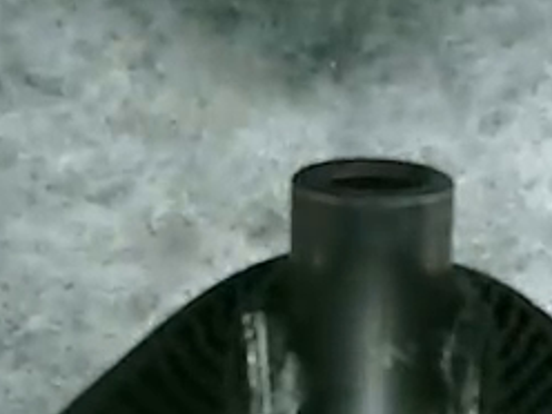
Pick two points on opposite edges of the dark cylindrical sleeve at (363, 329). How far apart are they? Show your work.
Physical size ≈ 1.7 cm
Edge pixels: (292, 329), (444, 329)
Size in pixels = 444 − 292 = 152 px
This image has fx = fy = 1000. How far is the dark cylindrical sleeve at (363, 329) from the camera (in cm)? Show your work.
Distance = focal length × physical size / size in pixels = 1000 × 1.7 / 152 = 11.2 cm
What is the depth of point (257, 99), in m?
0.152
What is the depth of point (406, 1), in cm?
14.7
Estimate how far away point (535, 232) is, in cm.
16.2
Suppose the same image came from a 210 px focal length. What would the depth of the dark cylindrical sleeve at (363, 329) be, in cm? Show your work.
Distance = focal length × physical size / size in pixels = 210 × 1.7 / 152 = 2.3 cm
